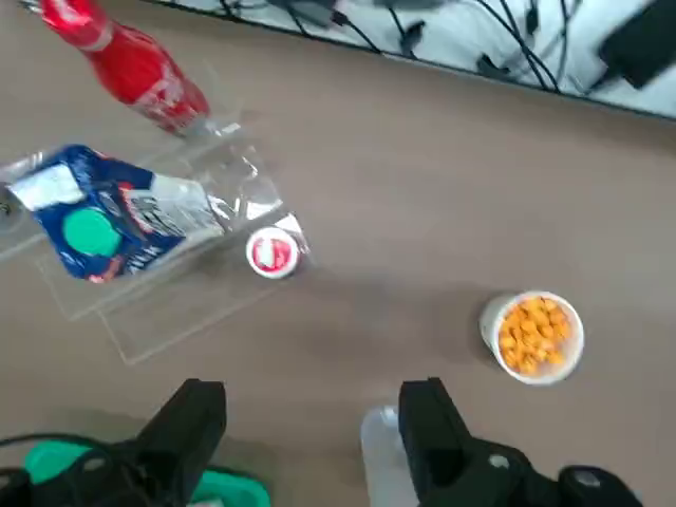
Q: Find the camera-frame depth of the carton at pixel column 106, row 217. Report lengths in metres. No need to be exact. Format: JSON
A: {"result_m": 0.28}
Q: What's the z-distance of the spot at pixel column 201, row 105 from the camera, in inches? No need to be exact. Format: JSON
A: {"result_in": 15}
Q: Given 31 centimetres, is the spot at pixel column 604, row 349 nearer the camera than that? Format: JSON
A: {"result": false}
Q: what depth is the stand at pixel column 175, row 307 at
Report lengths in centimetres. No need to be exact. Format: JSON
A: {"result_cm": 56}
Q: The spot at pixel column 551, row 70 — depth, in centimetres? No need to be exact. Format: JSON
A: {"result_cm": 56}
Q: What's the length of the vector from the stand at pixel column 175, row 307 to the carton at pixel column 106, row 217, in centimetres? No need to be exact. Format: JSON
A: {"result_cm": 31}
